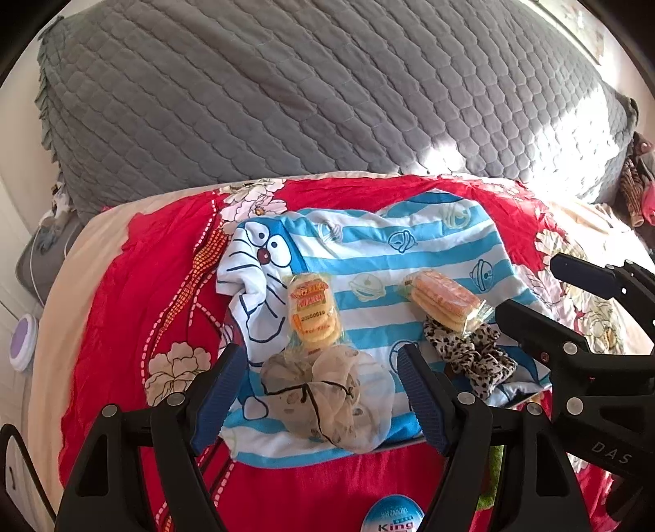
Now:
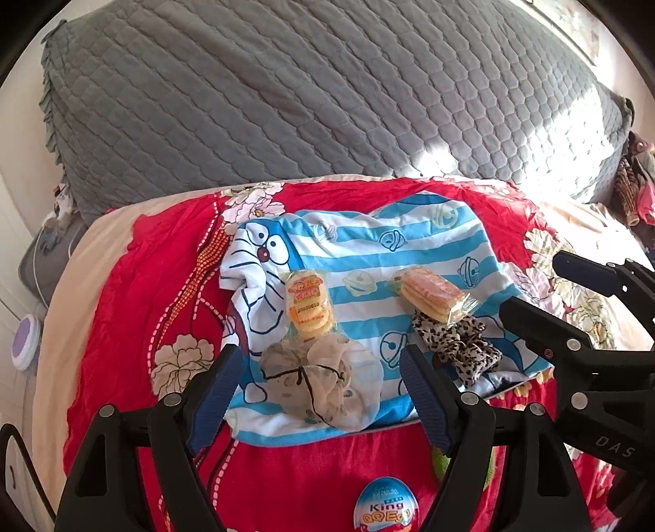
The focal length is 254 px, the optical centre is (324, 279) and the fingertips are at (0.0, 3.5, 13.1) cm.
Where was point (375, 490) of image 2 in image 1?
[384, 509]
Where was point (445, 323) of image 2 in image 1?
[460, 332]
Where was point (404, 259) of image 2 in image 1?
[414, 261]
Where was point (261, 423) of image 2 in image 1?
[262, 444]
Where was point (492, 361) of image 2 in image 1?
[508, 372]
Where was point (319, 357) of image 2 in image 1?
[326, 371]
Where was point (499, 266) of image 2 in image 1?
[513, 270]
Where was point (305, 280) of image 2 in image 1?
[309, 284]
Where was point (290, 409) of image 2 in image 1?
[293, 426]
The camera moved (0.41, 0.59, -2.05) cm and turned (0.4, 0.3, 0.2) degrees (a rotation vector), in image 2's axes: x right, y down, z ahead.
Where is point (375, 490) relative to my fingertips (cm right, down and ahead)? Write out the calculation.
In image 1: (384, 509)
Lens distortion: too large to triangulate
Depth ≈ 14.5 cm
Right of the camera ≈ 4.0 cm
Down from the camera ≈ 16.7 cm
From the fingertips = (right, down, depth) - fingertips = (4.0, 16.7, 14.5) - (0.0, 3.5, 13.1) = (4.0, 13.2, 1.4) cm
Between the fingers? no
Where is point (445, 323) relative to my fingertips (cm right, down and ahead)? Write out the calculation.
In image 1: (460, 332)
Lens distortion: too large to triangulate
Depth ≈ 22.1 cm
Right of the camera ≈ 11.6 cm
Down from the camera ≈ 4.2 cm
From the fingertips = (right, down, depth) - fingertips = (11.6, 4.2, 22.1) - (0.0, 3.5, 13.1) = (11.6, 0.7, 9.0) cm
Between the fingers? no
